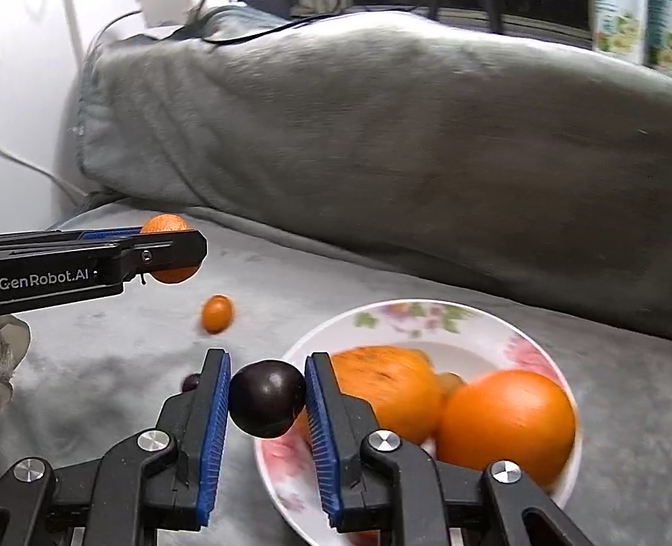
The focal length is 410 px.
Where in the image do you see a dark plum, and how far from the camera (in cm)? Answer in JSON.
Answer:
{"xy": [267, 398], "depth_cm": 11.2}

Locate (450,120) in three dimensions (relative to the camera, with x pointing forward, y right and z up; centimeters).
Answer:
(26.0, 8.2, 10.2)

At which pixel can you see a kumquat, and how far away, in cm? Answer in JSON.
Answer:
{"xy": [219, 314], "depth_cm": 29.3}

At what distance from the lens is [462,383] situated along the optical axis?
22.2cm

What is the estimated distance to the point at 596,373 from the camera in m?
0.247

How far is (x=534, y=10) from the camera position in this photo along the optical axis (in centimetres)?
115.3

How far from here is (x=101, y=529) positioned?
46mm

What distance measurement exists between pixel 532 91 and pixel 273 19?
0.757 ft

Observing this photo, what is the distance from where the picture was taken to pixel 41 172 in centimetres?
40.3

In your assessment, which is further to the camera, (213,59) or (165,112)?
(165,112)

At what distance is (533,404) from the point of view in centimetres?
15.5

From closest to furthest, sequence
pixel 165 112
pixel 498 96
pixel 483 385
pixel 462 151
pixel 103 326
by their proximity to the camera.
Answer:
1. pixel 483 385
2. pixel 498 96
3. pixel 462 151
4. pixel 103 326
5. pixel 165 112

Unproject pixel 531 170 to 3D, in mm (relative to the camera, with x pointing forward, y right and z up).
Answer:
(256, 139, 69)

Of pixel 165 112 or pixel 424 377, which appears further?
pixel 165 112

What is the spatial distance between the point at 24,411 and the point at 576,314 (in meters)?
0.434

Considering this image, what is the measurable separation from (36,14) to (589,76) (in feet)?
1.851

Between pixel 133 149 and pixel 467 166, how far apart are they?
367 millimetres

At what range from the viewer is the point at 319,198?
347mm

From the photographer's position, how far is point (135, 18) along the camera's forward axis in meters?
0.426
